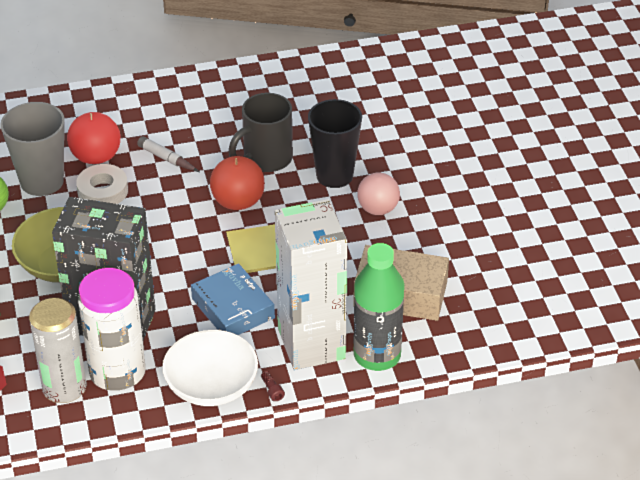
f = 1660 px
What's the camera's distance to the ball at (378, 193)?
a) 56 centimetres
b) 218 centimetres
c) 110 centimetres
b
depth of the mug at (266, 131)
a) 110 centimetres
b) 223 centimetres
b
Range to the tile at (253, 248)?
a) 93 centimetres
b) 217 centimetres
c) 142 centimetres
b
